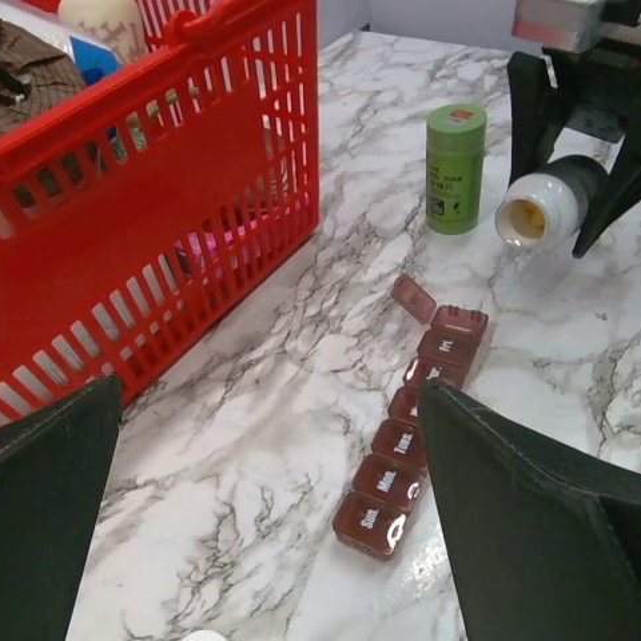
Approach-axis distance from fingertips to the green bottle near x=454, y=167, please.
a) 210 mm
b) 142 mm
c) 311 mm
c
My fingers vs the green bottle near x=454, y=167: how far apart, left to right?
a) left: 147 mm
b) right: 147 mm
b
